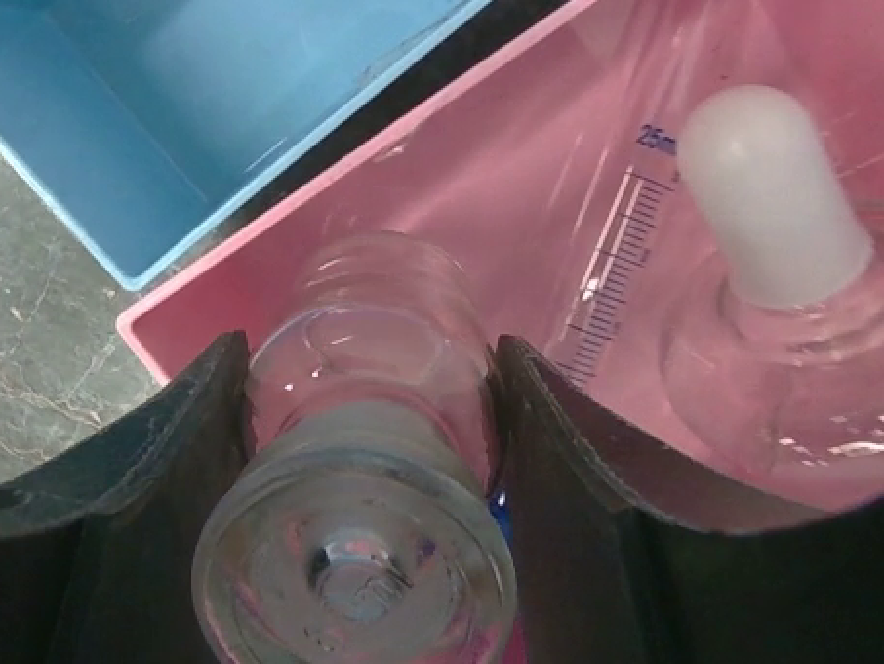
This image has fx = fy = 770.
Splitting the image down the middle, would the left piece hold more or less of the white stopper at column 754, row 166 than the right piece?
less
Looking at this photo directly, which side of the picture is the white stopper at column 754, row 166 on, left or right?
right
